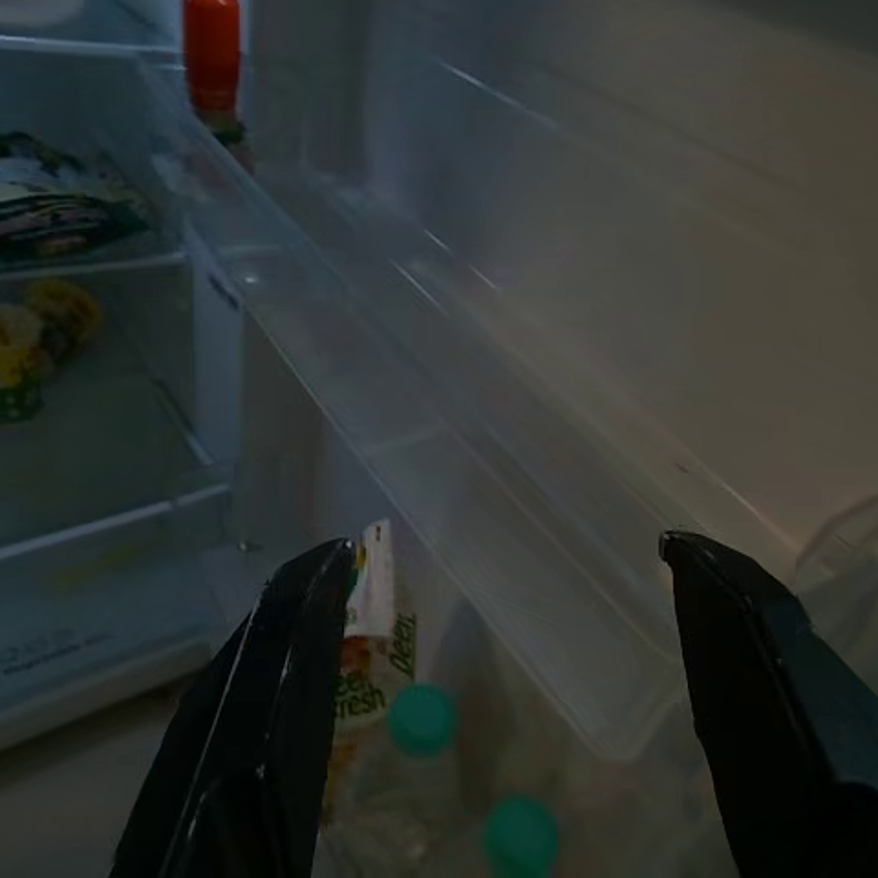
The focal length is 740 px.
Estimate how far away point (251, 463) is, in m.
0.56
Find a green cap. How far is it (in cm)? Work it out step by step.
Pixel: (421, 717)
Edges: (421, 685), (421, 756)
Span in the image = 756 − 685 = 71 px
Real span ≈ 2.6 cm
Distance from the camera = focal length × real span ÷ span in the image = 740 × 2.6 ÷ 71 = 27.1 cm
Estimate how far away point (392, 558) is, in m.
0.34
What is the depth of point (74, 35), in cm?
51.7
